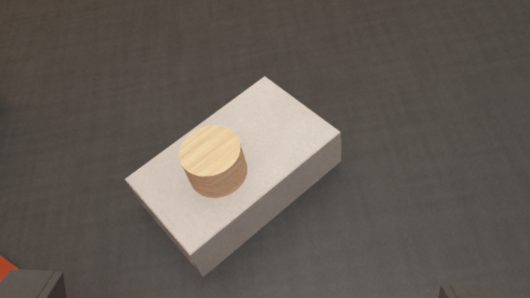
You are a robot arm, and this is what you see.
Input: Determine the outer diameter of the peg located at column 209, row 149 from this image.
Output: Around 24mm.
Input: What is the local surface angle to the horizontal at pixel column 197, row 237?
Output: Around 0°.
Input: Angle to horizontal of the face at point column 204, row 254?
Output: Around 90°.
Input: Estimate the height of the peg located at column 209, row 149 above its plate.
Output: Around 16mm.
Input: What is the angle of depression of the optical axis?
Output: Around 53°.
